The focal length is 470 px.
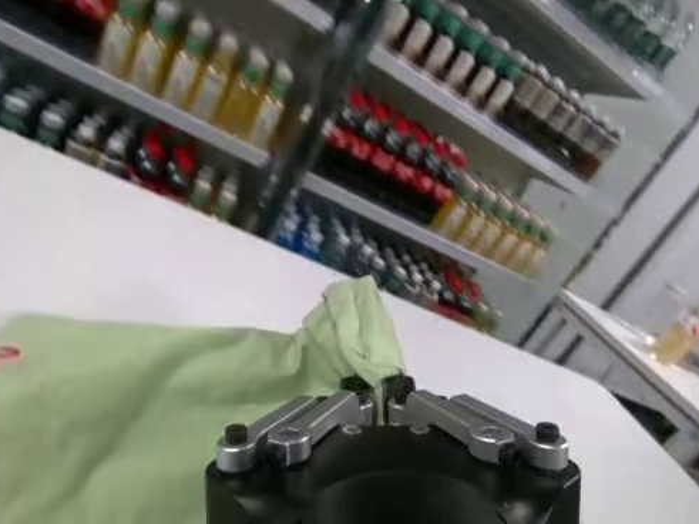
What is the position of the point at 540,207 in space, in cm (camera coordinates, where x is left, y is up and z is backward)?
(-70.4, 20.2, -173.4)

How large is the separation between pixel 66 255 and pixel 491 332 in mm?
1499

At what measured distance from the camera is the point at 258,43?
1371 millimetres

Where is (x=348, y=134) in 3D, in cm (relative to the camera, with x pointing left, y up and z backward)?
(0.4, 33.6, -124.7)

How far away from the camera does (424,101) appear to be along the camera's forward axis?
1511 millimetres

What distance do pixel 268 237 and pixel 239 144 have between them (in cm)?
23.8

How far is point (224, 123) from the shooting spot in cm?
117.2

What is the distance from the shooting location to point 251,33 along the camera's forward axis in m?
1.355

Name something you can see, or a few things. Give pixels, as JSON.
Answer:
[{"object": "green fabric", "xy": [355, 321]}]

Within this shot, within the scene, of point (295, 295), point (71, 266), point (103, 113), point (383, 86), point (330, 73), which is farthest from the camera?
point (383, 86)

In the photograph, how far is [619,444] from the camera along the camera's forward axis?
58.5 centimetres

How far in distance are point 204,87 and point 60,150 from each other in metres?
0.372

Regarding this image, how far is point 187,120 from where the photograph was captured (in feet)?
3.647

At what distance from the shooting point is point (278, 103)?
1179 millimetres

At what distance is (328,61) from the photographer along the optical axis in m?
1.064

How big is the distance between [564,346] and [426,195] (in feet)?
5.551

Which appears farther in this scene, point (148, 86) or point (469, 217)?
point (469, 217)

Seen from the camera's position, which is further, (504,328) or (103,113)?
(504,328)
